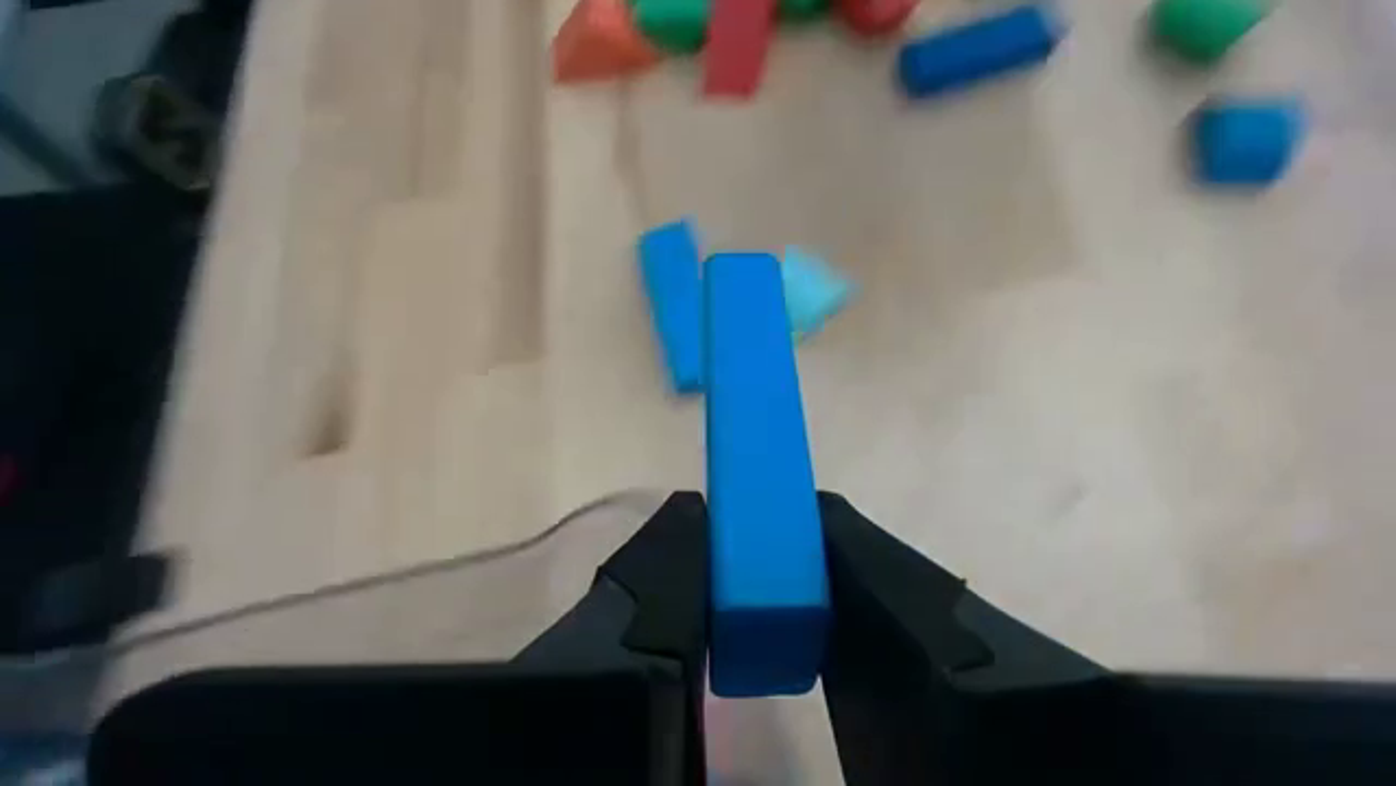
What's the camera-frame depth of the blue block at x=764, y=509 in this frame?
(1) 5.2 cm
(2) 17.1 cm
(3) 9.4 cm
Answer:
3
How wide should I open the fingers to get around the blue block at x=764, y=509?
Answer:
1.4 cm
